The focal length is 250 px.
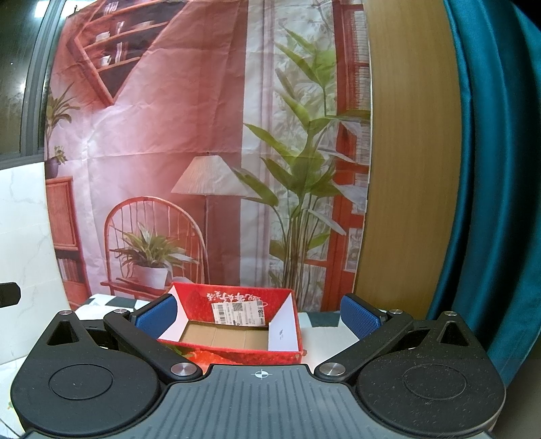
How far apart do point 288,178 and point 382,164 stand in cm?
27.8

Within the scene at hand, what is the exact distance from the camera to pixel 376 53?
54.9cm

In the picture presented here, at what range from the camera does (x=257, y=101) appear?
0.64 m

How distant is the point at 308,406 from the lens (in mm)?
46

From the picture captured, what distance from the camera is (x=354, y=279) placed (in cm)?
78.5

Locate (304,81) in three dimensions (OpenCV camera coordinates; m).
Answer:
(0.118, -0.432, 0.610)

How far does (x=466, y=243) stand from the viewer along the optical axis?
0.52 metres

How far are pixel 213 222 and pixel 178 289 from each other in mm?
255

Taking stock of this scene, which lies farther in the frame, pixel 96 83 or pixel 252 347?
pixel 96 83

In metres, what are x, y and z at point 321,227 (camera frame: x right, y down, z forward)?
(0.176, -0.024, 0.738)

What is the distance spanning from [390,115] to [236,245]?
61.7 cm

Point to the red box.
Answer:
(233, 350)

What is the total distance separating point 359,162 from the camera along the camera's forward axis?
0.67 meters

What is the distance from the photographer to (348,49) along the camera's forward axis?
0.56 meters

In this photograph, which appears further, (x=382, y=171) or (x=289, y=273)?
(x=289, y=273)

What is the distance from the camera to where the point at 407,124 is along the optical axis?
581 mm

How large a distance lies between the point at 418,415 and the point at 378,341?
0.110 ft

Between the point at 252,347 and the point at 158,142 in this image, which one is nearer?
the point at 252,347
